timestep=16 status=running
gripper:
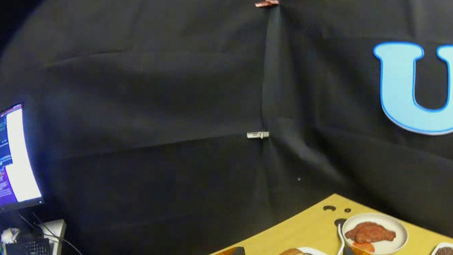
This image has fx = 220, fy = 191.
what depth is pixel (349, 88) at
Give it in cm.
approximately 66 cm
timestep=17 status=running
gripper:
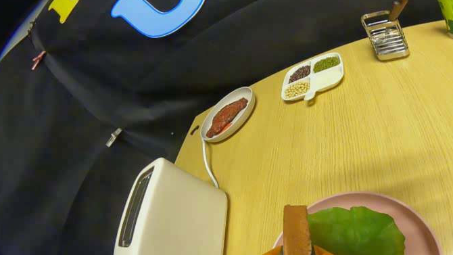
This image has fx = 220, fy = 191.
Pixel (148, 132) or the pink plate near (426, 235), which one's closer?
the pink plate near (426, 235)
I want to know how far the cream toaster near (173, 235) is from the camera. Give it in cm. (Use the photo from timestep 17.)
approximately 27 cm
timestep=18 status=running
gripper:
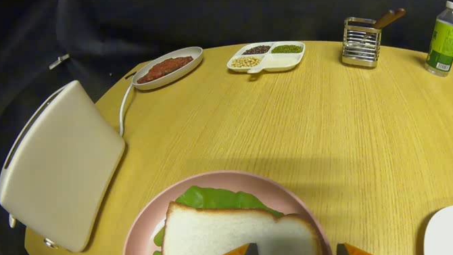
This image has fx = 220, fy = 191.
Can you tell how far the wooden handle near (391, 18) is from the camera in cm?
approximately 25 cm
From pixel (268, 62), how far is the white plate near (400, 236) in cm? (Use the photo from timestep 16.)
approximately 93 cm
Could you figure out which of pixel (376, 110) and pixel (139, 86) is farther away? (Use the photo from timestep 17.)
pixel (139, 86)
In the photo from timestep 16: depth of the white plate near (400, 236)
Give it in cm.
approximately 39 cm
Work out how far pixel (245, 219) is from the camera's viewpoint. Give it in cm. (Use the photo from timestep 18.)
approximately 16 cm
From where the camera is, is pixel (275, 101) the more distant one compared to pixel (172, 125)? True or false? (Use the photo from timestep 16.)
true
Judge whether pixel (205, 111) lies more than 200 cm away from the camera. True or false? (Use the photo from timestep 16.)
false
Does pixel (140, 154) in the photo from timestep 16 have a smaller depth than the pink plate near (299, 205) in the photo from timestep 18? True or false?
false
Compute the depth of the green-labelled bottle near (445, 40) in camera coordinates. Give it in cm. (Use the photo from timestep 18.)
approximately 24 cm
